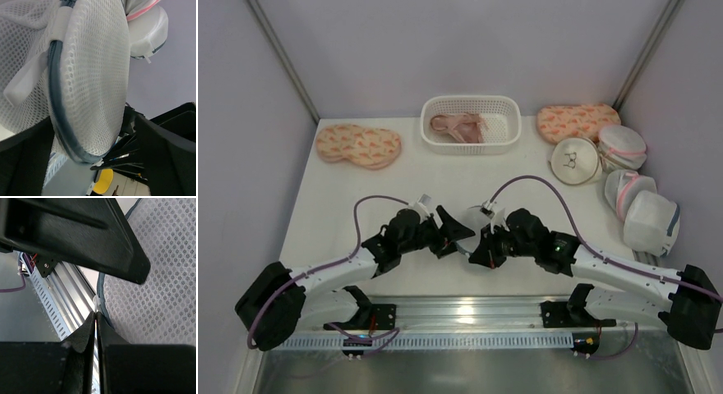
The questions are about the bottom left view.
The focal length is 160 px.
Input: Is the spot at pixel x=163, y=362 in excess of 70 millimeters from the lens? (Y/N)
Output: N
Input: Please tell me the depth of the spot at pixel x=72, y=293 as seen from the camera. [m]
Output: 0.344 meters
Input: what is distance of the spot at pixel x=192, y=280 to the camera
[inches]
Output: 8.3 inches
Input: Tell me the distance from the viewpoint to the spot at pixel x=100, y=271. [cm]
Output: 9.1 centimeters
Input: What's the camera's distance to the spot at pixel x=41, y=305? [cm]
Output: 40.7 centimeters
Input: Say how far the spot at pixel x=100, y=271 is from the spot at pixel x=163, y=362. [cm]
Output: 6.6 centimeters
